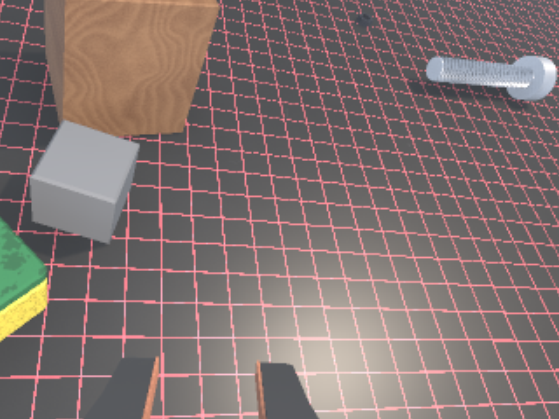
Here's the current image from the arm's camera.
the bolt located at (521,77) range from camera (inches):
13.9
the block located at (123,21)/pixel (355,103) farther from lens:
pixel (355,103)
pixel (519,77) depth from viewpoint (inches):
13.9
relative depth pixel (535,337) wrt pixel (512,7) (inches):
-8.9
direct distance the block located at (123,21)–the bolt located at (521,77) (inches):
11.3
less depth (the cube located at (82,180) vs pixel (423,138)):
cube located at (82,180)
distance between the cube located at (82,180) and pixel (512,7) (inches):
17.8
